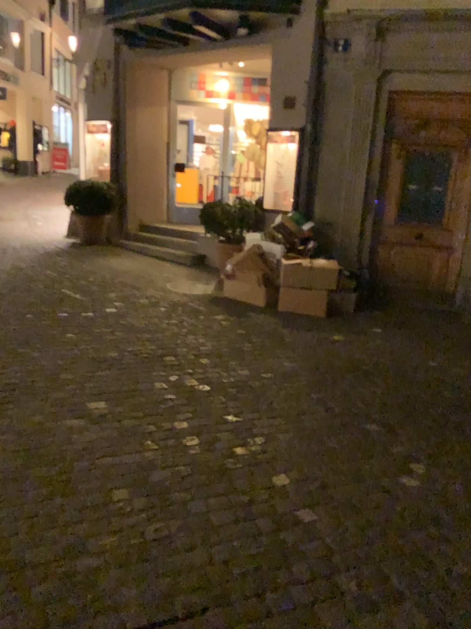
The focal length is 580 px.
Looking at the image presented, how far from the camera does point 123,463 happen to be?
9.09ft

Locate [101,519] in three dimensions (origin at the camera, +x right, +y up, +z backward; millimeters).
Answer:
(-534, -817, -2316)

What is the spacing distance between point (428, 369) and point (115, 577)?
135 inches

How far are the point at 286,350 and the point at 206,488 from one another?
92.9 inches

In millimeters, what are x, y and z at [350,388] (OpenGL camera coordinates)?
(828, -534, -4141)

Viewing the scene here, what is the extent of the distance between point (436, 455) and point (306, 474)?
0.85 metres

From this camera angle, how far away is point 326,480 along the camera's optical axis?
110 inches

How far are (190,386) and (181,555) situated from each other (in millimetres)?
1763

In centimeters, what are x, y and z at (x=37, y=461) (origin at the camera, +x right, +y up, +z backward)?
(-93, -69, -274)

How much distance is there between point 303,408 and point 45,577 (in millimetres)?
2056

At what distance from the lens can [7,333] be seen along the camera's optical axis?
4701 millimetres

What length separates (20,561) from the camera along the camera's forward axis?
2035 millimetres

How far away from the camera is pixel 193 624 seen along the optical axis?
71.2 inches

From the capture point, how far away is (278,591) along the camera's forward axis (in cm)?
198

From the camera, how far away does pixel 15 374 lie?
12.6ft

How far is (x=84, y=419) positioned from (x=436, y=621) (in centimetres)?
205

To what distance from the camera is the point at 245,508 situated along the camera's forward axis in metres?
2.48

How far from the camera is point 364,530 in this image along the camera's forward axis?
2.38 m
